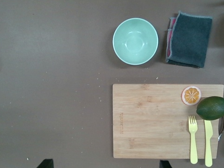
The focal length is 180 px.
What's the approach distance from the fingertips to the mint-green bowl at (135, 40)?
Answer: approx. 14.5 in
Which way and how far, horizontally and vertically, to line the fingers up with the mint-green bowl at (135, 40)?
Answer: right by 2.2 in and up by 7.3 in
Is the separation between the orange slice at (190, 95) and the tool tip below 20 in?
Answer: yes
